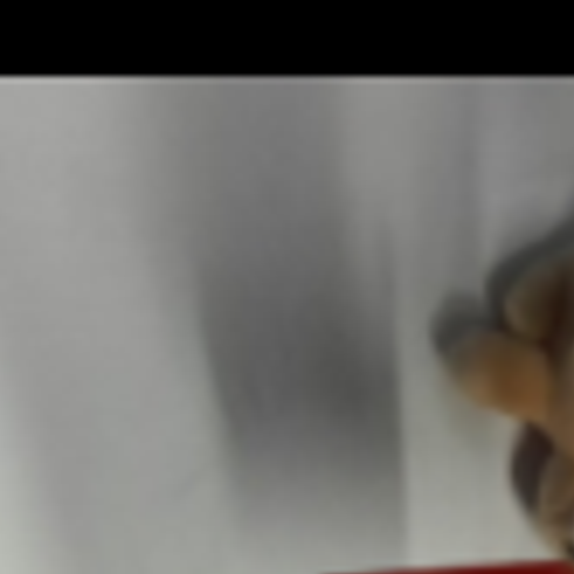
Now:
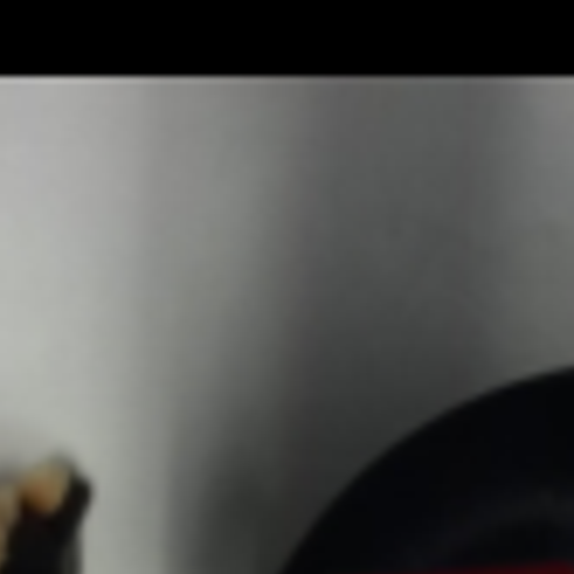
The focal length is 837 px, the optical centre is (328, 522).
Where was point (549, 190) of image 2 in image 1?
out of view
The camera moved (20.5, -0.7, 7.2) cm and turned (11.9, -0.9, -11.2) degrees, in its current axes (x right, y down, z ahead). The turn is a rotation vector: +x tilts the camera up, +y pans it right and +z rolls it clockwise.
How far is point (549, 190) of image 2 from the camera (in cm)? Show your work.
In image 1: out of view, so can't triangulate
Depth ≈ 22.8 cm
